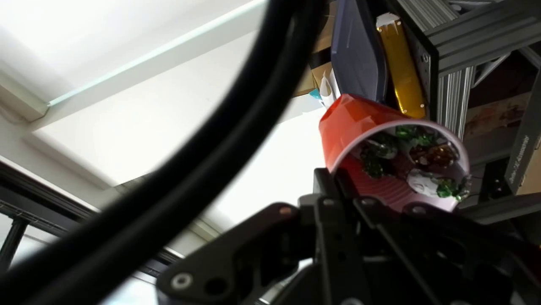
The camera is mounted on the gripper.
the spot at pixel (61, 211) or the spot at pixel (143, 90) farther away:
The spot at pixel (61, 211)
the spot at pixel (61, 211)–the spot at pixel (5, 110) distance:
2.3 ft
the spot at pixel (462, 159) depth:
0.5 ft
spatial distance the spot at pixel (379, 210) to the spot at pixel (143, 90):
5.7 ft
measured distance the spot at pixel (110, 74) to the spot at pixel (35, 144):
2.1 ft
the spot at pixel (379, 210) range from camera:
0.4 ft
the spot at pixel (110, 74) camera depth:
5.7 ft
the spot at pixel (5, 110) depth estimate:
5.7 ft
